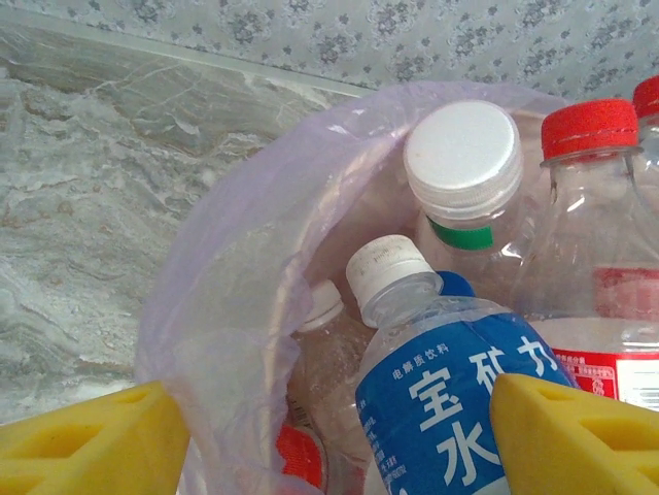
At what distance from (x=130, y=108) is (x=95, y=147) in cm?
6.4

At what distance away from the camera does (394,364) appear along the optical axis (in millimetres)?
117

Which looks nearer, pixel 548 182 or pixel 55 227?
pixel 548 182

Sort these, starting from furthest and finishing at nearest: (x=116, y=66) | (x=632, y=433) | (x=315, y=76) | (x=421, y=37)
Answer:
(x=315, y=76)
(x=421, y=37)
(x=116, y=66)
(x=632, y=433)

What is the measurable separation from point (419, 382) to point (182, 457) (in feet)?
0.202

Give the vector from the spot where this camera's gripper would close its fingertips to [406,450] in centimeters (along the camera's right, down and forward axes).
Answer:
(1.8, 1.8, 1.3)

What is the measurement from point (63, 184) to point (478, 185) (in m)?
0.415

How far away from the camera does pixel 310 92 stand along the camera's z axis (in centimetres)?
54.5

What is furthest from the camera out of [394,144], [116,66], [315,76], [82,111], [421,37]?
[315,76]

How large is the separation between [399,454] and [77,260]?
1.226 ft

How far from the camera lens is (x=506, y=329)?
116 millimetres

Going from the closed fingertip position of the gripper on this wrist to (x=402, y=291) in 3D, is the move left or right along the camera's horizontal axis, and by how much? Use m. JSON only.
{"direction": "right", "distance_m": 0.021}

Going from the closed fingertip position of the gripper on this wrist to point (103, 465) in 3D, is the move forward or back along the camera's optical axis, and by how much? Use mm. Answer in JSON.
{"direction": "back", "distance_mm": 32}

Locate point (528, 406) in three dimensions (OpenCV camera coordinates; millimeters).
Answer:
(37, 30, 76)

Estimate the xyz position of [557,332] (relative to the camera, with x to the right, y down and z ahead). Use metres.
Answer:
(0.073, 0.027, 0.131)

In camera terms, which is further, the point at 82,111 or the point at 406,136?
the point at 82,111

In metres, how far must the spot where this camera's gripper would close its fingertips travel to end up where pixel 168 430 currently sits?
0.037

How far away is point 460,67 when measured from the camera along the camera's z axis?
0.577m

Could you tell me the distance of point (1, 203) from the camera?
373 millimetres

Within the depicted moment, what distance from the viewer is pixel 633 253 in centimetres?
13.2

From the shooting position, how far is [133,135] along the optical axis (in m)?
0.440

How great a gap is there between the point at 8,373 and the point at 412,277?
0.361m

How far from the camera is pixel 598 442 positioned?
0.061 m

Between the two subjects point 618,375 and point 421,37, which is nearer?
point 618,375

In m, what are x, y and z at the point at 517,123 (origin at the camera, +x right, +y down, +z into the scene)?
(0.077, -0.053, 0.170)

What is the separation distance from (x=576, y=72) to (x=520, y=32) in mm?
133

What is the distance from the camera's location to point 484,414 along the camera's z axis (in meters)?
0.100
